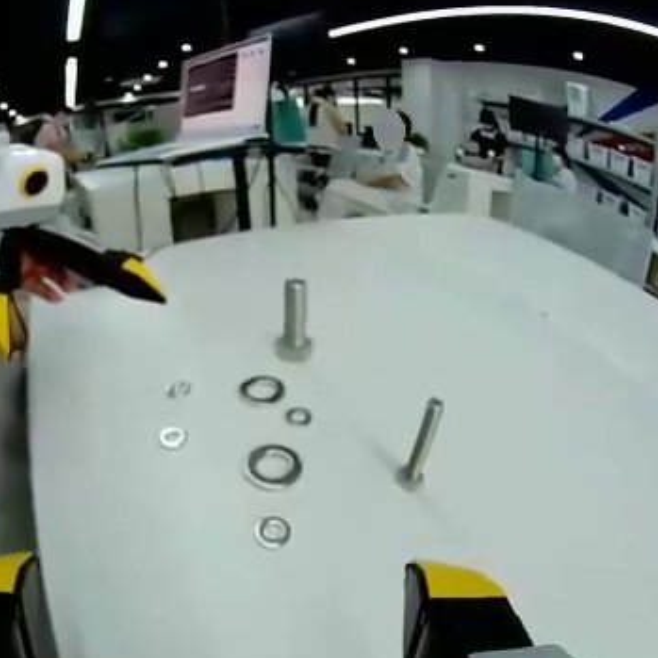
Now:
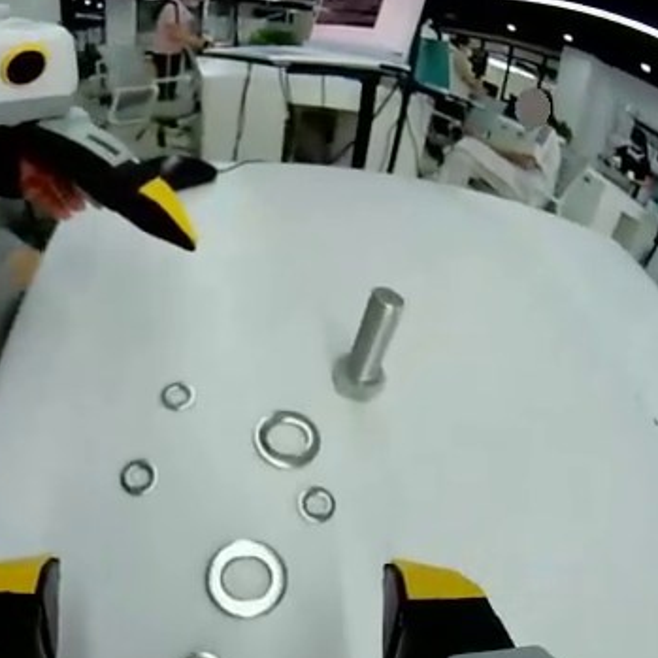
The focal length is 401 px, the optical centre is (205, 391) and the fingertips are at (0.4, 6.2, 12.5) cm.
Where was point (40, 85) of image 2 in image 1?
[44, 196]
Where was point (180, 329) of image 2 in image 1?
[164, 354]
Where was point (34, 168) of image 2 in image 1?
[32, 262]
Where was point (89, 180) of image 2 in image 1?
[82, 265]
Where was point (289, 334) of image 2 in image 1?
[239, 339]
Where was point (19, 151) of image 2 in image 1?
[22, 249]
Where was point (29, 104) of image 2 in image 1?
[36, 210]
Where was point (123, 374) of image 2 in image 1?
[132, 390]
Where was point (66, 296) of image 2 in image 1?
[66, 359]
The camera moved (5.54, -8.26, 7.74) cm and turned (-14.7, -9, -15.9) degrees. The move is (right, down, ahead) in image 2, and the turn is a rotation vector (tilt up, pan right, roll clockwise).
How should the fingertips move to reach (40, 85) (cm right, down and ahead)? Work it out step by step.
Same point in image 1: (44, 196)
Lens distortion: too large to triangulate
Estimated depth ≈ 15.0 cm
Right of the camera ≈ -8.6 cm
Down from the camera ≈ -15.9 cm
Offset = (right, down, depth) - fingertips = (-8.6, -15.9, 15.0) - (0.4, 6.2, 12.5) = (-9.0, -22.1, 2.5) cm
Would the fingertips close on that exact spot? no
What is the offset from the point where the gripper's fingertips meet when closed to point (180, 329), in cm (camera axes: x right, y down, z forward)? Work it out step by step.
Same point in image 1: (164, 354)
Lens distortion: small
With the camera's turn undone = (164, 354) rotated by (14.7, 9, 15.9) degrees = (253, 245)
Disparity in y = 245 - 329 = -84 px
Pixels from centre = 245 - 391 = -146 px
Depth = (focal length * move down - pixels from centre * move ahead) / disparity = (401 * (-8.26) - (-146) * 7.74) / (-84) = (-3312.26 - (-1130.04)) / (-84) = -2182.22 / (-84) = 26.0 cm
Right of the camera = (x - centre x) * depth / focal length = (180 - 205) * 26.0 / 401 = -1.6 cm
Down from the camera = (y - centre y) * depth / focal length = (329 - 391) * 26.0 / 401 = -4.0 cm
Offset = (right, down, depth) - fingertips = (-1.6, -4.0, 26.0) - (0.4, 6.2, 12.5) = (-2.0, -10.2, 13.5) cm
Would the fingertips close on that exact spot? no
